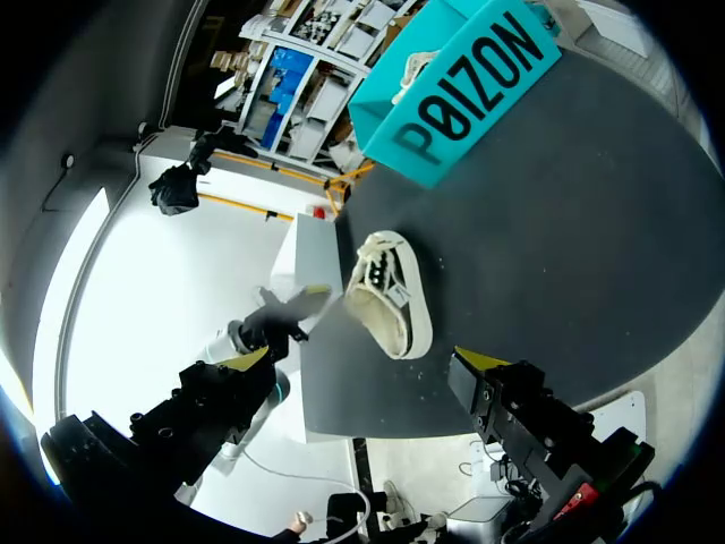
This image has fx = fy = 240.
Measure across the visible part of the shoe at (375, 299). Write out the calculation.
True span ≈ 13.4 cm
Endpoints: (345, 306), (421, 289)
Span in the image = √((421 − 345)² + (306 − 289)²) = 78 px
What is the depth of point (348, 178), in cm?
244.1
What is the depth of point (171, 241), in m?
1.58
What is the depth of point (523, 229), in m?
0.25
